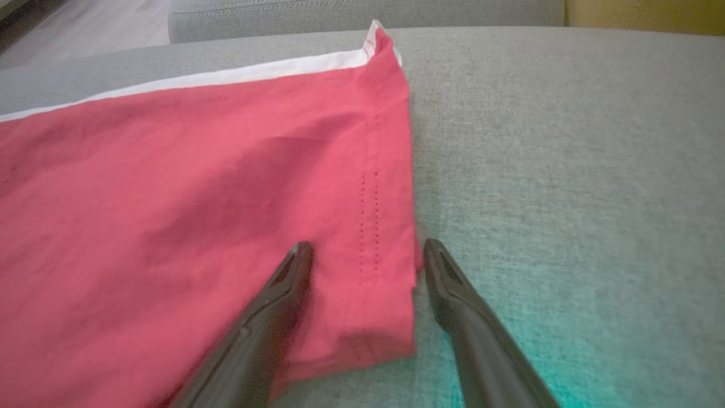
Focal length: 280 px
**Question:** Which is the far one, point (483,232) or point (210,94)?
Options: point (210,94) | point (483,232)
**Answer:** point (210,94)

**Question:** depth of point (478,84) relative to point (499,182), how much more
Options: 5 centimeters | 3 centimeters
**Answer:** 3 centimeters

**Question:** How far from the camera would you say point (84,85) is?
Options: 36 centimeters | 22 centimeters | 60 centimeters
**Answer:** 22 centimeters

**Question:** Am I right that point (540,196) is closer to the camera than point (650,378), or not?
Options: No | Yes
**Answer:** No

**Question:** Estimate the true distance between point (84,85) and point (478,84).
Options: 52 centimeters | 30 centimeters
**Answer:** 30 centimeters

